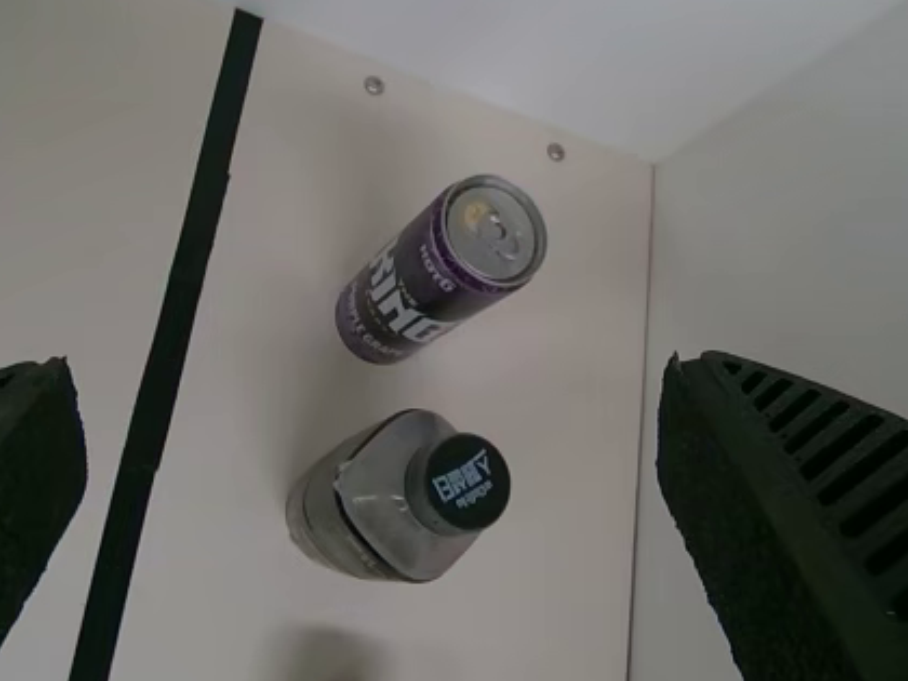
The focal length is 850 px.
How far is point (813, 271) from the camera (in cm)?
47.0
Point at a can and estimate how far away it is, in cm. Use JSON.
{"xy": [470, 249], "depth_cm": 38.1}
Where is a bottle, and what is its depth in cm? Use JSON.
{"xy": [394, 504], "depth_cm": 35.0}
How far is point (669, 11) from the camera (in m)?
0.502
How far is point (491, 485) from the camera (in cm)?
33.7
